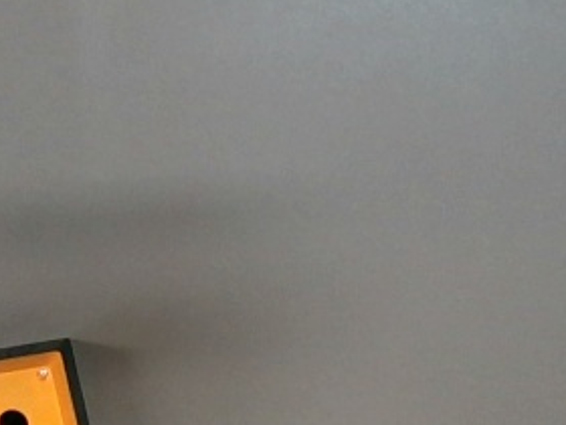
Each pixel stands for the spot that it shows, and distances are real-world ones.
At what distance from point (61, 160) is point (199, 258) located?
128 millimetres

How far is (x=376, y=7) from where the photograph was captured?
0.572m

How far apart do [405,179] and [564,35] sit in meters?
0.156

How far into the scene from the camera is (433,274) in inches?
23.95

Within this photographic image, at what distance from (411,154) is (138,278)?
22.8 centimetres

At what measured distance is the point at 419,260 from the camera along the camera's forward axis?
606 mm

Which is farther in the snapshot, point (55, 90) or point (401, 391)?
point (401, 391)

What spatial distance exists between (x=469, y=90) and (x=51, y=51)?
1.021 feet

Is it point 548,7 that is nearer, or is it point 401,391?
point 548,7

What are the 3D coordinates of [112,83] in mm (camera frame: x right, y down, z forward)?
(-127, -96, 577)

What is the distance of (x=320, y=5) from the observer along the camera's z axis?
1.873 feet

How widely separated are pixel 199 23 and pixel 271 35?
0.054 m

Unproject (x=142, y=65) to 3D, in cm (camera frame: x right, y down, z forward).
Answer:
(-10.4, -10.9, 57.5)

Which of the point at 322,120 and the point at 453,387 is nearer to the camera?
the point at 322,120

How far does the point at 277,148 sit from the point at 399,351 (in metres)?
0.185

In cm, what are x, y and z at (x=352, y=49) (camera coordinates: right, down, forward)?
(5.1, -12.0, 57.7)

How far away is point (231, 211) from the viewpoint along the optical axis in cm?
59.6

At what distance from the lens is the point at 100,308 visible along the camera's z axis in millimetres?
606

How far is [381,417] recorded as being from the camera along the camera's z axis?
0.628m

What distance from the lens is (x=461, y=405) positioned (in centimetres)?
62.8

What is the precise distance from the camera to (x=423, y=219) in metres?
0.601
